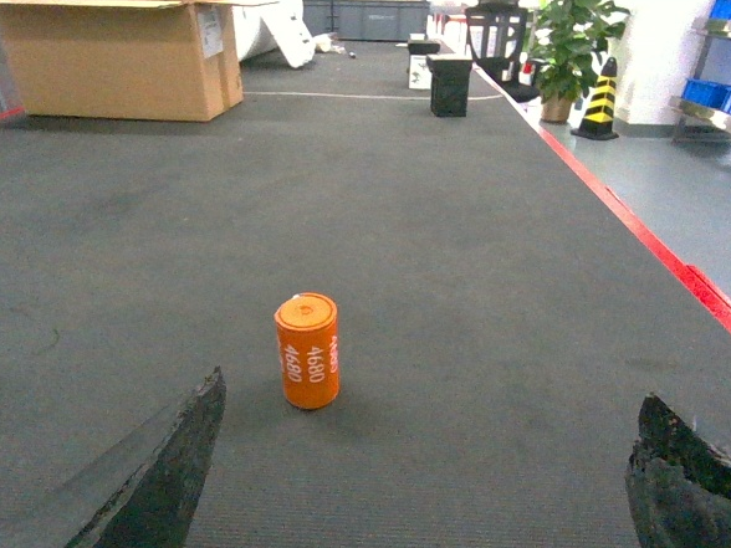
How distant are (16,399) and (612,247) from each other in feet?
2.154

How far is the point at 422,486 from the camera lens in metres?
0.327

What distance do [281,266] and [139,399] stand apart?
0.232 metres

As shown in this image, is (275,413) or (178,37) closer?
(275,413)

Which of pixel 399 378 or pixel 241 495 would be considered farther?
pixel 399 378

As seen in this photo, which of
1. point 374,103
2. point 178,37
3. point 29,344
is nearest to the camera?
point 29,344

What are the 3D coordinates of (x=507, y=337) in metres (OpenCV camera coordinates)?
(0.133, 0.060, 0.467)

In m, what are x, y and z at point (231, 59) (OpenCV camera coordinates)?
(-0.334, -0.539, 1.255)

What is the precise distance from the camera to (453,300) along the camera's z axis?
52.4 cm

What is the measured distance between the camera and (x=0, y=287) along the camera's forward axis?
52.9 centimetres

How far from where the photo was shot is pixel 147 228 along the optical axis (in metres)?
0.666

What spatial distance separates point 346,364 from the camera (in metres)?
0.429

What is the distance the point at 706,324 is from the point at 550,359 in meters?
0.184

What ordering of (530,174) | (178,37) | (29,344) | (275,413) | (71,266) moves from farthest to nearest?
(178,37)
(530,174)
(71,266)
(29,344)
(275,413)

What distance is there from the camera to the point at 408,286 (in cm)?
54.5

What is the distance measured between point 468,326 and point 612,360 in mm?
130

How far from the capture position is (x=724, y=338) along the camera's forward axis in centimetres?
47.1

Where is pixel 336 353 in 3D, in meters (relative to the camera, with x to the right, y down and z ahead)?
(-0.022, 0.060, 0.373)

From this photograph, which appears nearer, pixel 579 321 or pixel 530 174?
pixel 579 321

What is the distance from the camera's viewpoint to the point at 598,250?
634mm

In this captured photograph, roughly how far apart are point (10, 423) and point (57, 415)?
32 mm

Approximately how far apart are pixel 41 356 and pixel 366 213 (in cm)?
43.6

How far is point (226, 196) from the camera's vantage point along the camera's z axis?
0.766 meters
